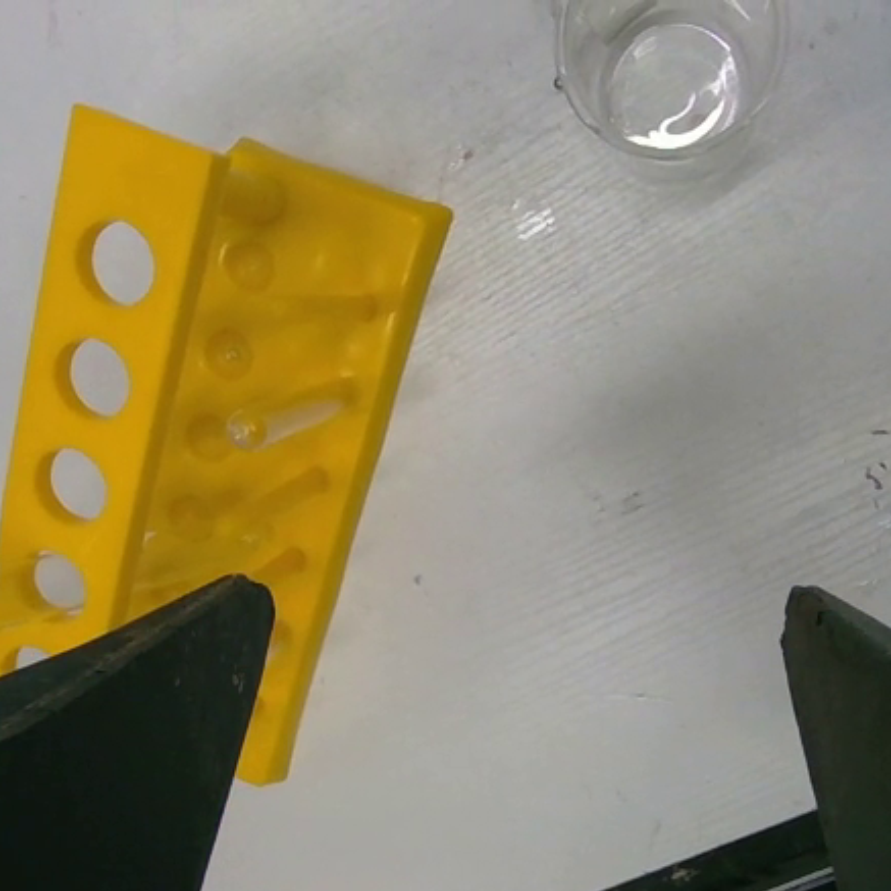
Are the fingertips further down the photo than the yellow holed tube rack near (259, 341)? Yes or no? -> Yes.
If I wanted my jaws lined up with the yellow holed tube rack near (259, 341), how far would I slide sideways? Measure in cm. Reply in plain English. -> To line the gripper up with the yellow holed tube rack near (259, 341), it needs to move 9.8cm left.
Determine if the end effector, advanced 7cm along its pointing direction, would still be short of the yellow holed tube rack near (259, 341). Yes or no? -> Yes
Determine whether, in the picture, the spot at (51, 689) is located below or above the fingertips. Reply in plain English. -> The spot at (51, 689) appears below the fingertips in the picture.
